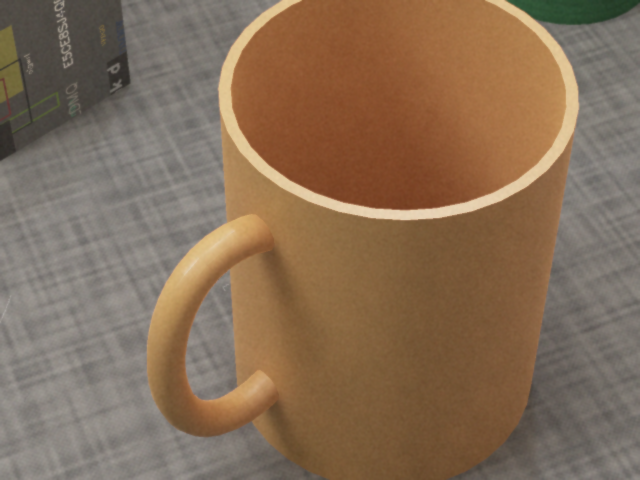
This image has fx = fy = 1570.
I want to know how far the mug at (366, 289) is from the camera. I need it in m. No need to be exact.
About 0.38 m.
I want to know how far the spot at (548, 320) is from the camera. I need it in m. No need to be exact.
About 0.49 m.
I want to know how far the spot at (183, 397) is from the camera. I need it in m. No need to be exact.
About 0.40 m.
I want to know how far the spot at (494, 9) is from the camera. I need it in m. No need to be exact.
About 0.42 m.
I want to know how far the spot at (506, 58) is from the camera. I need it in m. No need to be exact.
About 0.42 m.
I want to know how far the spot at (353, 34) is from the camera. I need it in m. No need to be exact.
About 0.43 m.
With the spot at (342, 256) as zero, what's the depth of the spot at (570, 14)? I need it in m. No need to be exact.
About 0.20 m.
